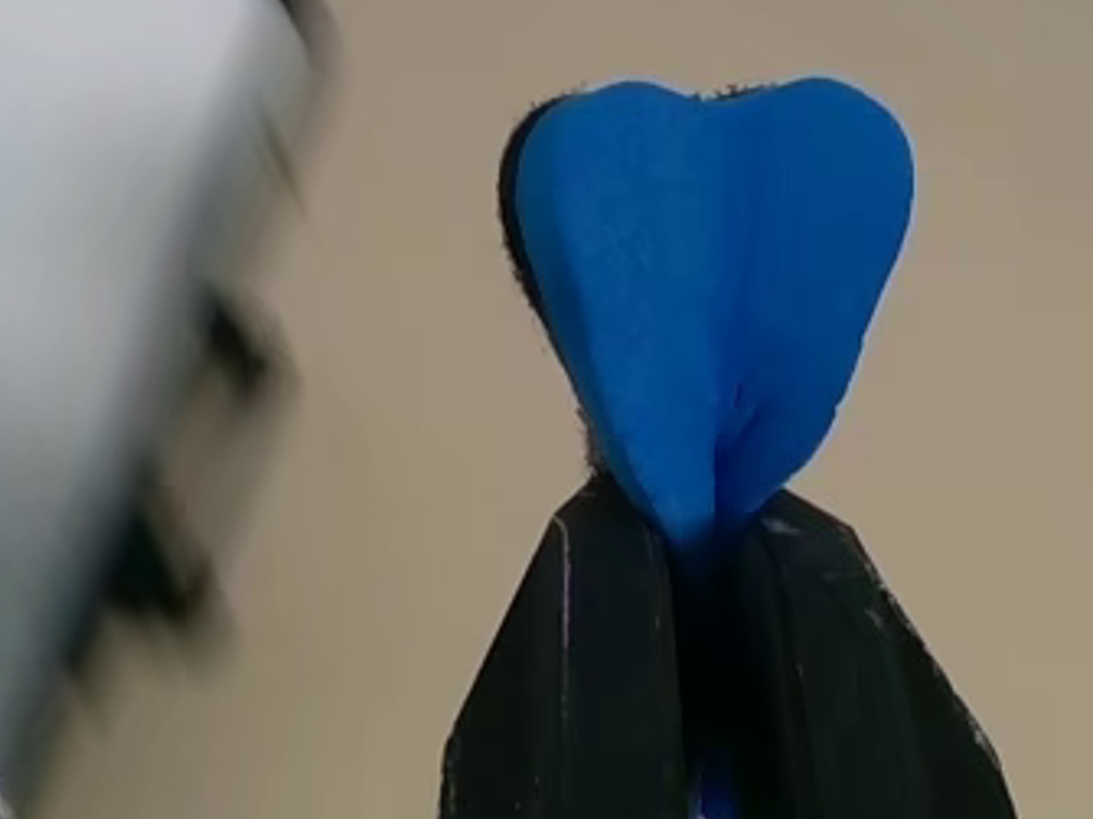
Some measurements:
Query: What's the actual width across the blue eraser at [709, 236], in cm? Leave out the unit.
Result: 3
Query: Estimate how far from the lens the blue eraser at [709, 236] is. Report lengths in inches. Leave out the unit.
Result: 4
